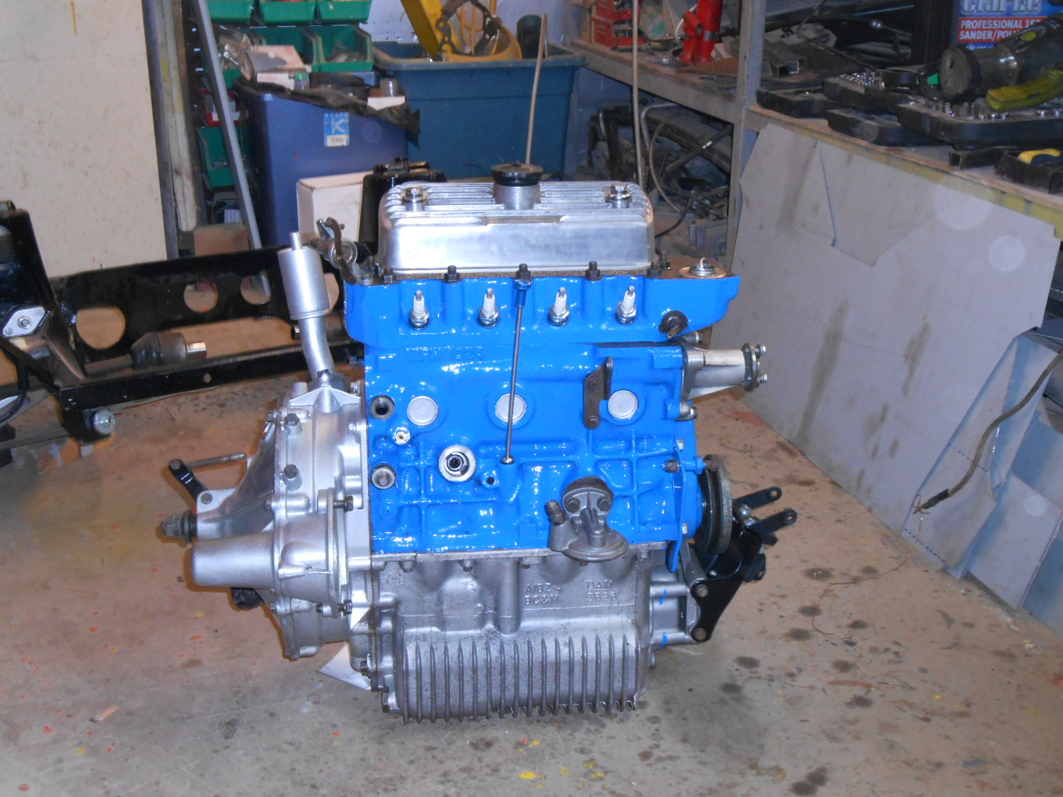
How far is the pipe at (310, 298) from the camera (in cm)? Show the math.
Edge pixels: (296, 231), (326, 380)
Physical size ~ 17.0 cm
Apparent size = sqrt((326 - 296)**2 + (380 - 231)**2) = 152 px
Focal length ~ 1350 px
Depth = focal length * physical size / apparent size = 1350 * 17.0 / 152 = 151.0 cm
